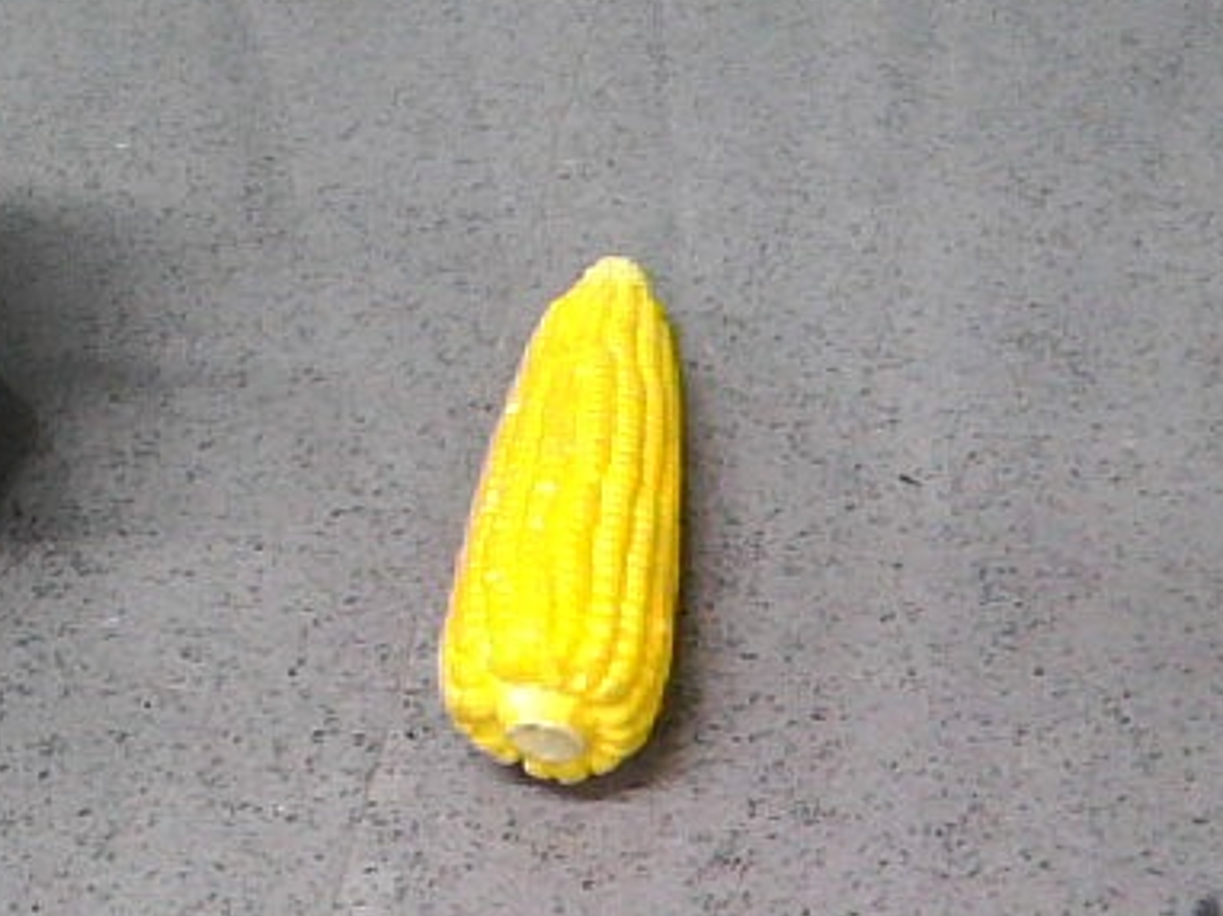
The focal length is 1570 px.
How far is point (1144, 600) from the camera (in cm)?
39.9
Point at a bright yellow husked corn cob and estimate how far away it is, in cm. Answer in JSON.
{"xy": [555, 648], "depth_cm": 33.7}
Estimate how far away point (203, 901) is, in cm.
34.8
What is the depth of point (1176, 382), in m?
0.456
